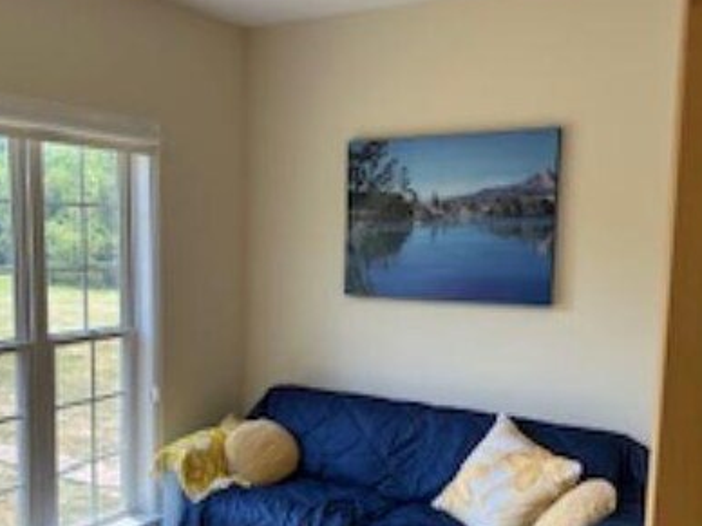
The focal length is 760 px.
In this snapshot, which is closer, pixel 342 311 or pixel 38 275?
pixel 38 275

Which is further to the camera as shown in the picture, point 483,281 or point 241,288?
point 241,288

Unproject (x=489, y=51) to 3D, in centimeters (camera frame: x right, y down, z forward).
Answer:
(58, -89, 339)

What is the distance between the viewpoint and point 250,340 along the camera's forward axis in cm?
399

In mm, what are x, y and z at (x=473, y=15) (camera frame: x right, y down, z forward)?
(516, -1055, 3423)

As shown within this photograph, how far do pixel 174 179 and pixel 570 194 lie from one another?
5.69 ft

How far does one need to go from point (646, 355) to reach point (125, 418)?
7.35 feet

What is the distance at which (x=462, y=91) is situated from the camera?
11.3 ft

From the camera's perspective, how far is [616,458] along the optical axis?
2.96 m

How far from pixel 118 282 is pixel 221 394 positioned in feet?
2.84

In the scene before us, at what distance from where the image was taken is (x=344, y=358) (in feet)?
12.3

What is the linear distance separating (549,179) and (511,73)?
491mm

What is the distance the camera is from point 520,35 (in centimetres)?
333

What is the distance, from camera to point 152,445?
3.43m

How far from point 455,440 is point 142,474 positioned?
1460mm

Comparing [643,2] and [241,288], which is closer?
[643,2]

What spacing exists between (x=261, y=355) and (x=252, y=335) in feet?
0.38

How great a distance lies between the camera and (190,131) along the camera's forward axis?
3.61m

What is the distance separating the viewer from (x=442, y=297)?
3.45m

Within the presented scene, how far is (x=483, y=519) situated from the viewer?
2.79m

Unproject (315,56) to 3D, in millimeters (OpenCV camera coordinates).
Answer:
(-178, -993, 3787)
